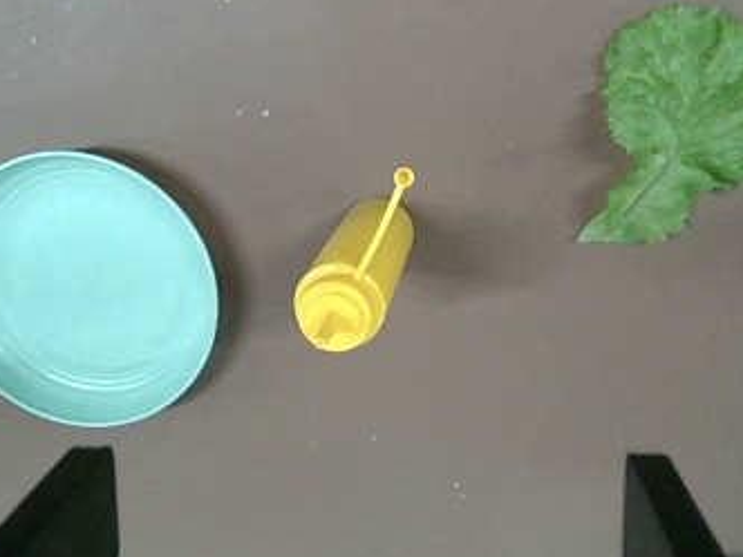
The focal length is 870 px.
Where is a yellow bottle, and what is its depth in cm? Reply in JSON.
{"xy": [348, 289], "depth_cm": 43.3}
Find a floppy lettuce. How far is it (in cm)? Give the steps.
Position in the image: (690, 92)
Opposite edges: (676, 231), (706, 9)
Apparent size = √((706 - 676)² + (231 - 9)²) = 224 px
Real size ≈ 14.0 cm
Distance = focal length · real size / apparent size = 870 · 14.0 / 224 = 54.4 cm
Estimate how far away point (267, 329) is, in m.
0.606
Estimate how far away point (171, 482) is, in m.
0.638
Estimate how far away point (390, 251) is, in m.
0.492
